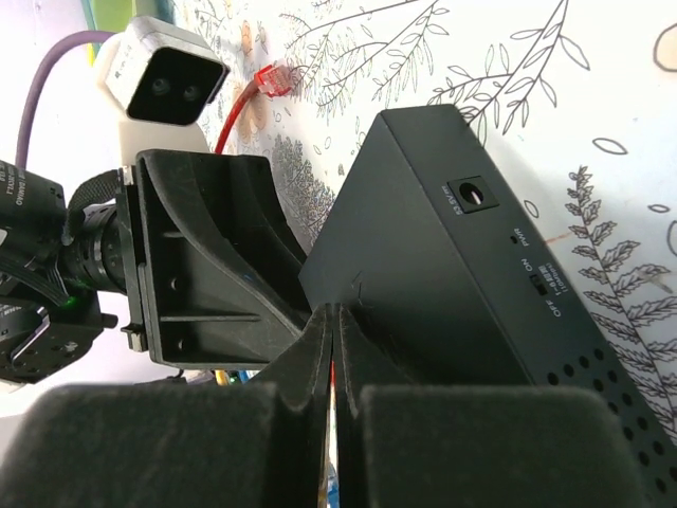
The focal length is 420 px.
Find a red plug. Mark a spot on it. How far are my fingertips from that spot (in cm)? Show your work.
Where the fingertips would meet: at (335, 312), depth: about 14.9 cm
Red plug: at (273, 79), depth: about 21.3 cm
Forward = object depth - fingertip depth = 21.3 - 14.9 = 6.4 cm
Right of the fingertips: about -3.2 cm
Down from the fingertips: about -11.1 cm
Total distance = sqrt(forward^2 + right^2 + down^2) = sqrt(6.4^2 + (-3.2)^2 + (-11.1)^2) = 13.2 cm
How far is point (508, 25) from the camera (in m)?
0.095
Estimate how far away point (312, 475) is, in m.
0.060
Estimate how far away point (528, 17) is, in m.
0.091
